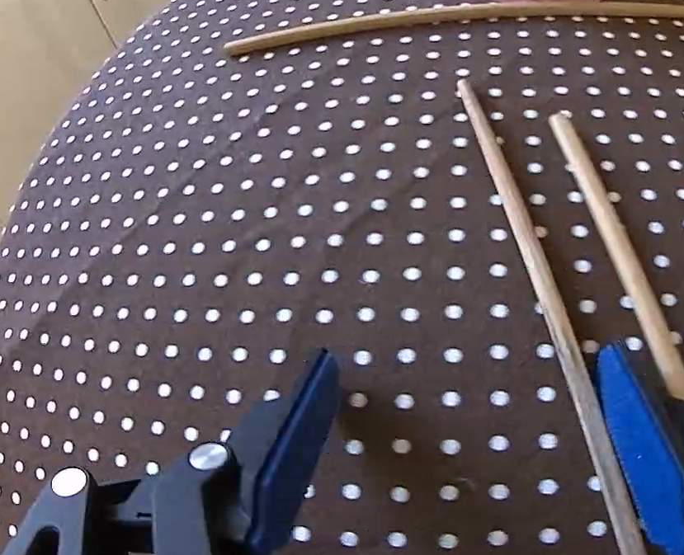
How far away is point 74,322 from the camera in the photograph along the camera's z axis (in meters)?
0.165

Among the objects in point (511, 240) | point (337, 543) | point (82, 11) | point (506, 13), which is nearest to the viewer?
point (337, 543)

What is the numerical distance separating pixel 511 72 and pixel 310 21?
0.098 meters

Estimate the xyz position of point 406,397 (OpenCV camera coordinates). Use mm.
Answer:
(16, 31, 128)

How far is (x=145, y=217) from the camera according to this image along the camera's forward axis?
0.585 ft

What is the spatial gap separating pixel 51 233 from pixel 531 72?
20.4cm

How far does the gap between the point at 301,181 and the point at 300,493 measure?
10.5 cm

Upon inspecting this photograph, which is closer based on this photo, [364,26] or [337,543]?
[337,543]

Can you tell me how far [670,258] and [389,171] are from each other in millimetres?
92

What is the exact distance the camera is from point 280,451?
0.088m

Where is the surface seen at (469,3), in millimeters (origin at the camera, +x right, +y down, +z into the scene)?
(51, -120, 194)

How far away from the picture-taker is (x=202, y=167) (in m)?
0.182

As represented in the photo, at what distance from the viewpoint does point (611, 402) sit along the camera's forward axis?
0.100 metres

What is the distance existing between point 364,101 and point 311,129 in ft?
0.074

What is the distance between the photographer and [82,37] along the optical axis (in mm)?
698

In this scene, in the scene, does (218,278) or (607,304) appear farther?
(218,278)

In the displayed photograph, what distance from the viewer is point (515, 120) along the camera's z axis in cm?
15.8

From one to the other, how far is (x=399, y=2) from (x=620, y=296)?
0.530 feet

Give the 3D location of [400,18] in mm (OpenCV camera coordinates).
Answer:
(20, -107, 192)

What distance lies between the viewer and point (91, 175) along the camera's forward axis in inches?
7.84

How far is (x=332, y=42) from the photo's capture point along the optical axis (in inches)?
7.87

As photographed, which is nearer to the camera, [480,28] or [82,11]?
[480,28]

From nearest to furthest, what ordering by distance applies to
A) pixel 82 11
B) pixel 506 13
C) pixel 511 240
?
pixel 511 240 < pixel 506 13 < pixel 82 11
